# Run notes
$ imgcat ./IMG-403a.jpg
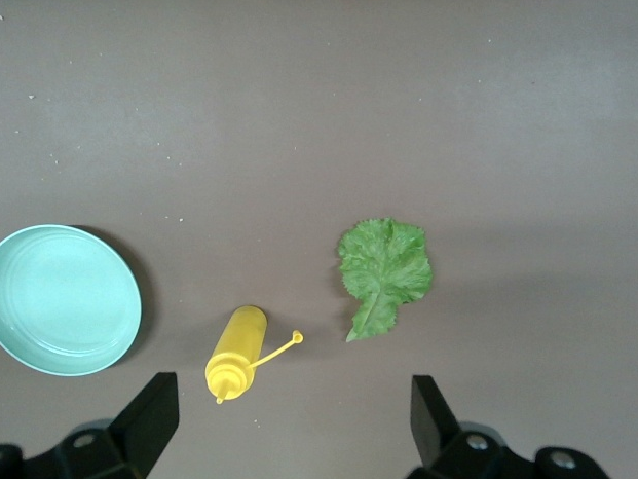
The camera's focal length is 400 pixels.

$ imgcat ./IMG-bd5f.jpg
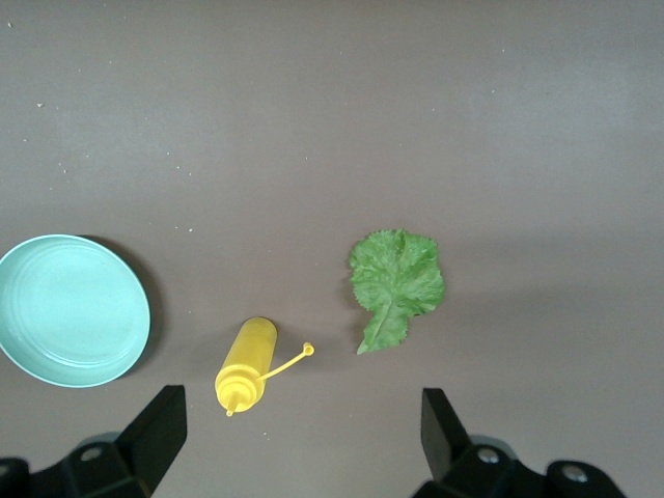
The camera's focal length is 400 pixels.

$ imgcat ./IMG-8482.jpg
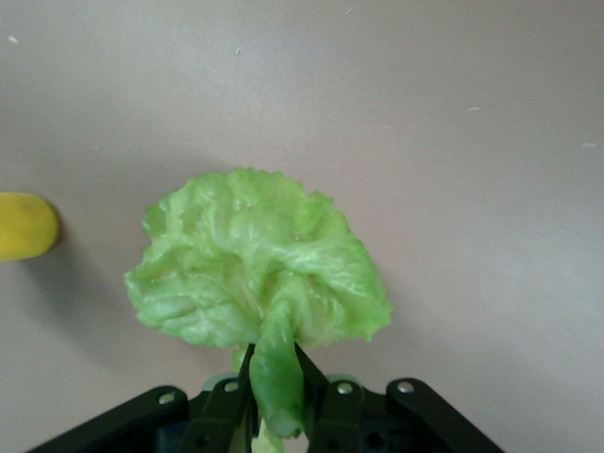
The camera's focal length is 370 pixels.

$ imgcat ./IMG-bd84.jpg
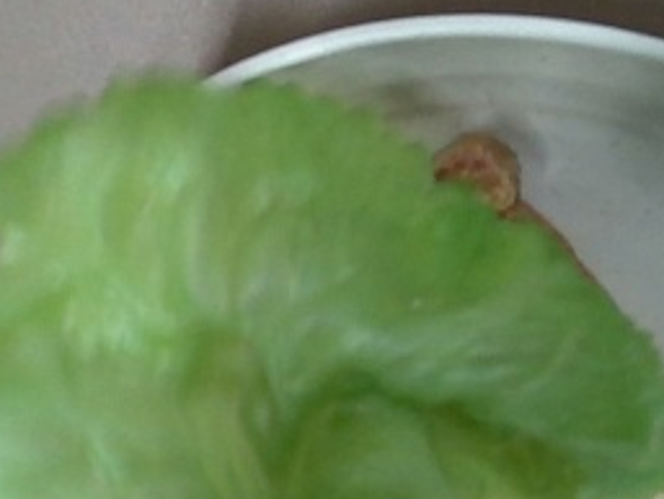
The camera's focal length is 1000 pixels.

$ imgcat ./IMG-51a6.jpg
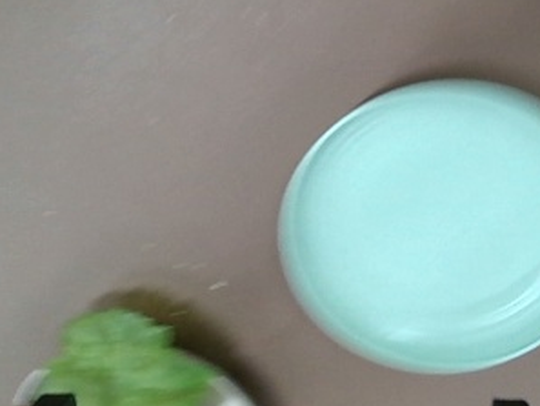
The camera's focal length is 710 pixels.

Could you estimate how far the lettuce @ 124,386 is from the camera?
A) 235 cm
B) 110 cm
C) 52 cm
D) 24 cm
C) 52 cm
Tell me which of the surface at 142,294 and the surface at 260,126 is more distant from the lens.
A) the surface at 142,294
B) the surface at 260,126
A) the surface at 142,294
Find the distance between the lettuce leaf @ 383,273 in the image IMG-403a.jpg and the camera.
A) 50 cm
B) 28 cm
A) 50 cm
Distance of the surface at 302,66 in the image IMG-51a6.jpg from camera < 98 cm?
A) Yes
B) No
A) Yes
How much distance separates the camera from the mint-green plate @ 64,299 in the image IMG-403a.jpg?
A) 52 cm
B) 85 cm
A) 52 cm
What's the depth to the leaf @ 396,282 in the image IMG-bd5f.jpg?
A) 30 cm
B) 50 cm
B) 50 cm
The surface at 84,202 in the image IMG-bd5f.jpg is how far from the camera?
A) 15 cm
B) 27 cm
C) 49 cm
C) 49 cm
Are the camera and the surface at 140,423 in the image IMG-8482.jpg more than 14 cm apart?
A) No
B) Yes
A) No
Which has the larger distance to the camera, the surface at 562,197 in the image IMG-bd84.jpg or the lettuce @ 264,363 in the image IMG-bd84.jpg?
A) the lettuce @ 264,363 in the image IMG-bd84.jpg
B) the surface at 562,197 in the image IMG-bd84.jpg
B) the surface at 562,197 in the image IMG-bd84.jpg
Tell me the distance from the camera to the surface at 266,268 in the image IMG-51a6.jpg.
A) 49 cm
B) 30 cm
A) 49 cm
